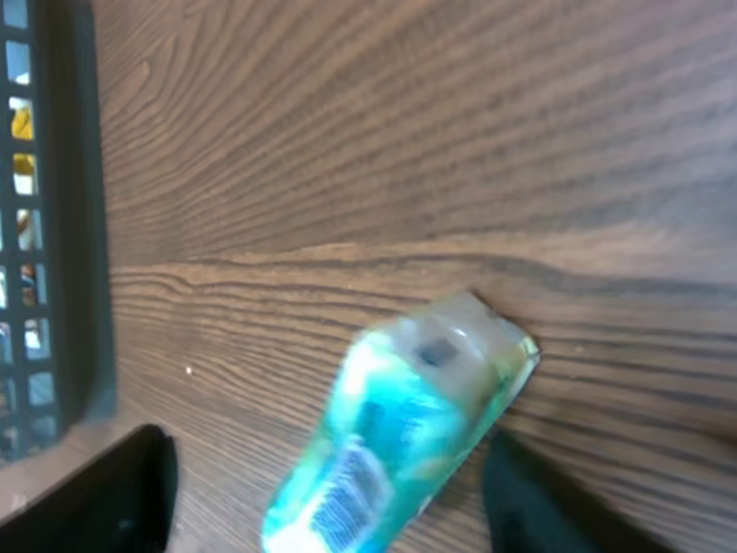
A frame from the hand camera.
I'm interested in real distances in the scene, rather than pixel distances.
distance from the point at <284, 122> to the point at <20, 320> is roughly 23.2 cm
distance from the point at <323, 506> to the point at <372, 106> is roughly 12.1 cm
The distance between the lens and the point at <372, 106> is 16.5 cm.
